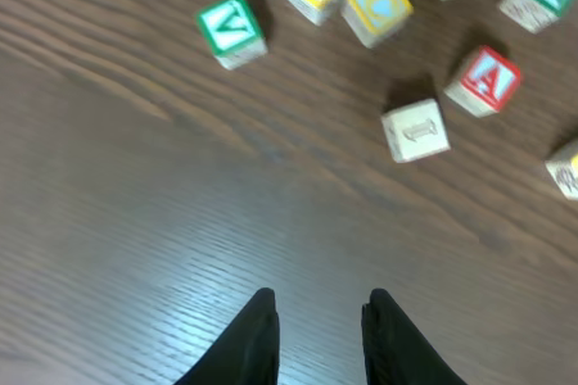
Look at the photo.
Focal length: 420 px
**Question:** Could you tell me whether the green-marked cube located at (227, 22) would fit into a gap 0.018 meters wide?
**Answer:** No

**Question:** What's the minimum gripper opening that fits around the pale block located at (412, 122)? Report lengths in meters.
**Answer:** Roughly 0.034 meters.

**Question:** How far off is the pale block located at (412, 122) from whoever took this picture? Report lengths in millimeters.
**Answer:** It's 249 millimeters away.

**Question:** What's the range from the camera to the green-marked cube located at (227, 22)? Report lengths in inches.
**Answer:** Depth: 9.7 inches.

